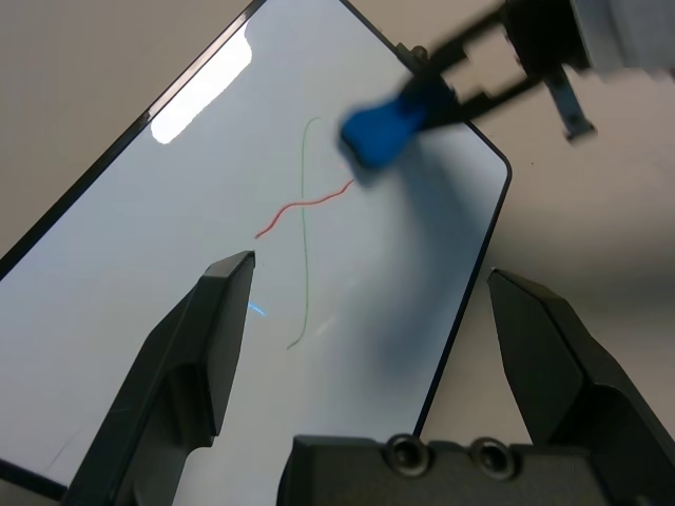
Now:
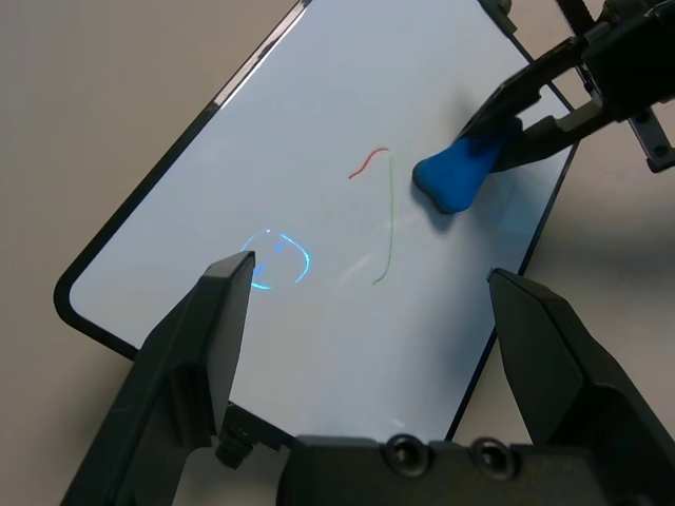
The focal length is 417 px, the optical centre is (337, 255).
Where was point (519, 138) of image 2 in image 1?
moved
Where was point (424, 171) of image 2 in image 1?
moved
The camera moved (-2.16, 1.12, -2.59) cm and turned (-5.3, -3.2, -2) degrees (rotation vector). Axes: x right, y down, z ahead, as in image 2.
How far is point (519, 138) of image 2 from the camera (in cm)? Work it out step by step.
Same point in image 1: it moved, so can't triangulate
Depth by eye ≈ 25.0 cm
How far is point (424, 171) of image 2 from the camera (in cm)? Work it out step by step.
Same point in image 1: it moved, so can't triangulate
Depth by eye ≈ 24.6 cm
